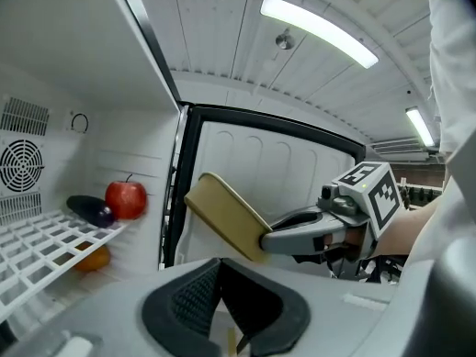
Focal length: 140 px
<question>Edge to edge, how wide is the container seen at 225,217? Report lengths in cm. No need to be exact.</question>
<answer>5 centimeters</answer>
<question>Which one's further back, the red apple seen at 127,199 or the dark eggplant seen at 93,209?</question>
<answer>the red apple</answer>
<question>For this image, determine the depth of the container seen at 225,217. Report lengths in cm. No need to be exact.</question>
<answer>17 centimeters</answer>
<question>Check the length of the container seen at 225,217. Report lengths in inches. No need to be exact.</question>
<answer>4 inches</answer>
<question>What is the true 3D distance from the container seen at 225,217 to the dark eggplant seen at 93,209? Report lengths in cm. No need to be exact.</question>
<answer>21 centimeters</answer>
